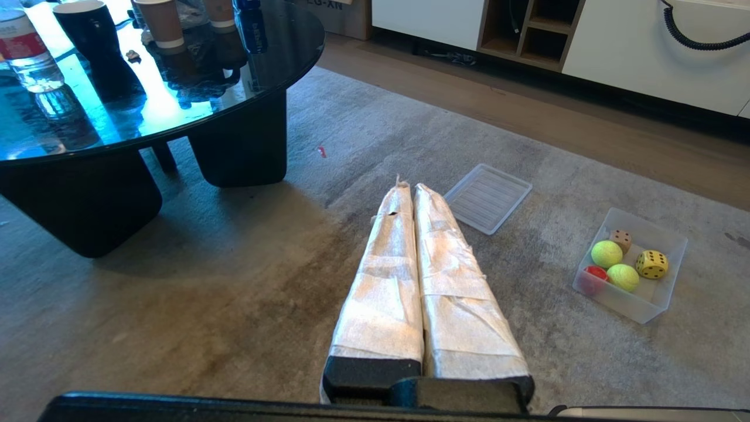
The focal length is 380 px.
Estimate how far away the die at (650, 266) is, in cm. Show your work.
True size: about 6.8 cm
Opposite edges: (646, 278), (658, 251)
Size in pixels = sqrt((658 - 646)^2 + (278 - 251)^2) = 30 px
Distance from the camera = focal length * true size / size in pixels = 380 * 6.8 / 30 = 86.1 cm
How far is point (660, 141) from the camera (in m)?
1.36
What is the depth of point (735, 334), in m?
0.81
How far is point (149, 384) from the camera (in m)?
0.74
